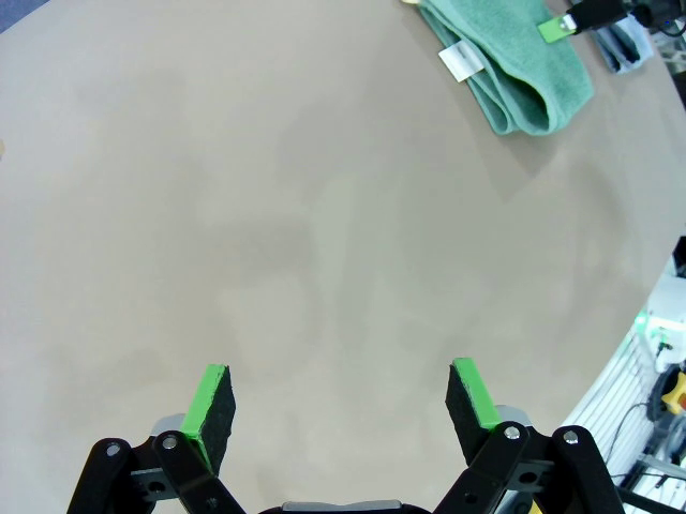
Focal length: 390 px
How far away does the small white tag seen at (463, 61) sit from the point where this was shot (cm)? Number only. 30.2
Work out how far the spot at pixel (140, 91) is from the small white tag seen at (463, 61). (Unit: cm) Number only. 26.4
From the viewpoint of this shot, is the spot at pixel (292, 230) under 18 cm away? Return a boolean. false
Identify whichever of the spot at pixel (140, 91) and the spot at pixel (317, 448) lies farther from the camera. spot at pixel (317, 448)
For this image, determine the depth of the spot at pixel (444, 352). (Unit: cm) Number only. 29.6
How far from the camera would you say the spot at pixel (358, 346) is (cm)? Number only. 27.2
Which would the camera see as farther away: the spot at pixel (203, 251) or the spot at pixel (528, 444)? spot at pixel (203, 251)
